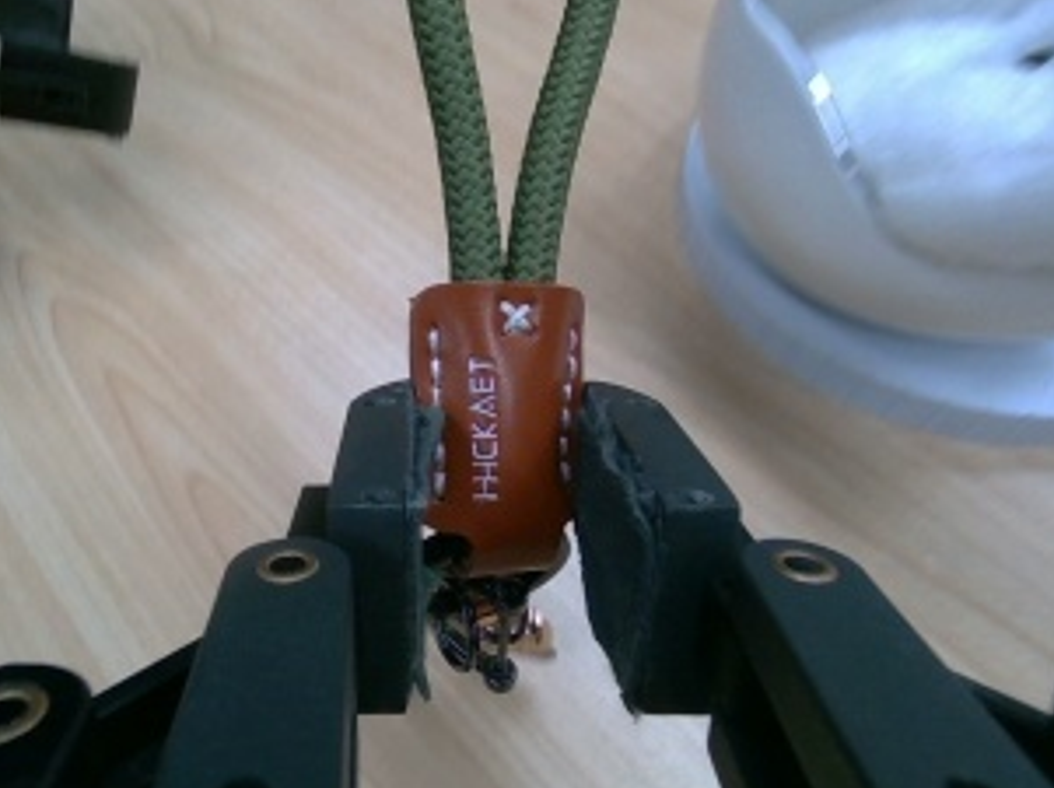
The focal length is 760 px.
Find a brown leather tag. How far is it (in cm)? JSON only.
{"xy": [495, 330], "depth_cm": 9.1}
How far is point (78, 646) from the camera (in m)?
0.20
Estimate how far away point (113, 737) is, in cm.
6.4
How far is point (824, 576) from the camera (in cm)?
7.0
